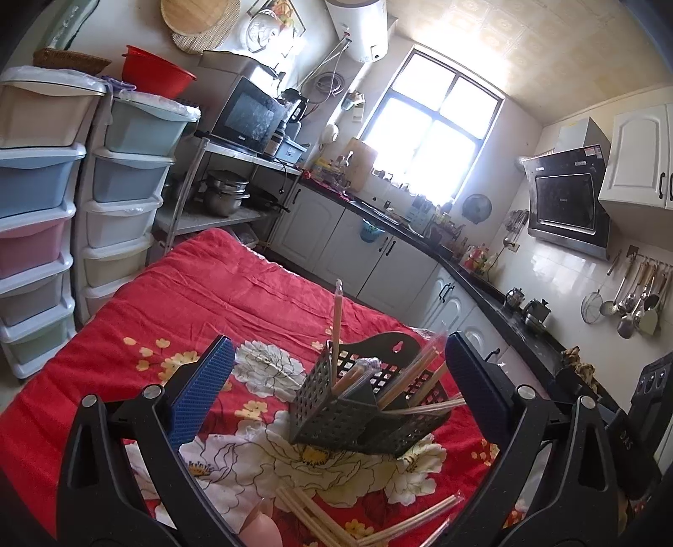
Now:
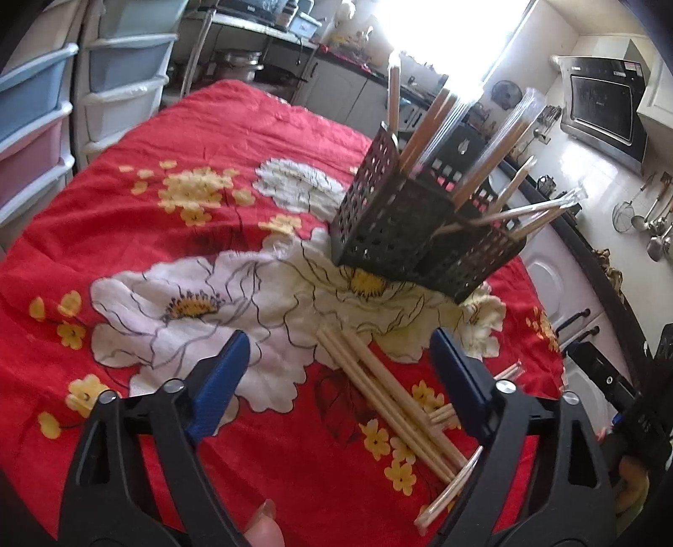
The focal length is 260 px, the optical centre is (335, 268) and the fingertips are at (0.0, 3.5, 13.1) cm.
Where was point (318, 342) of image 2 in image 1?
[276, 496]
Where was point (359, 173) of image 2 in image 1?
[309, 379]
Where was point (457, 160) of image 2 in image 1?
[390, 358]
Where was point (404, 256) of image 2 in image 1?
[344, 436]
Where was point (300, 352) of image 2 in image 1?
[264, 501]
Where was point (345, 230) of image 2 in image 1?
[299, 419]
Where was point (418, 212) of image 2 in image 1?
[351, 415]
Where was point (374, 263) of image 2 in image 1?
[322, 440]
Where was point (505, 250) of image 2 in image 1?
[432, 422]
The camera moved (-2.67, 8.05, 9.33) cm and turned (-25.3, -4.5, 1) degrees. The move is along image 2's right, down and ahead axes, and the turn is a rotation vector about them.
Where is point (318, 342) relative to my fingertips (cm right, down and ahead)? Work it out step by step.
Same point in image 1: (276, 496)
Lens distortion: too large to triangulate
Depth by eye: about 17.8 cm
Right of the camera = (x - centre x) * depth / focal length = (318 - 335) * 17.8 / 260 = -1.2 cm
Down from the camera = (y - centre y) * depth / focal length = (342 - 268) * 17.8 / 260 = 5.1 cm
From the fingertips = (right, down, depth) - fingertips = (-1.2, 5.1, 17.8) - (0.0, 3.5, 13.1) = (-1.2, 1.6, 4.7) cm
Between the fingers? no
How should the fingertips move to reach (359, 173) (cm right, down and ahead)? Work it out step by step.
Same point in image 1: (309, 379)
Lens distortion: too large to triangulate
Depth by eye: about 23.2 cm
Right of the camera: about 2.3 cm
Down from the camera: about -8.9 cm
From the fingertips = (right, down, depth) - fingertips = (2.3, -8.9, 23.2) - (0.0, 3.5, 13.1) = (2.3, -12.4, 10.1) cm
Between the fingers? no
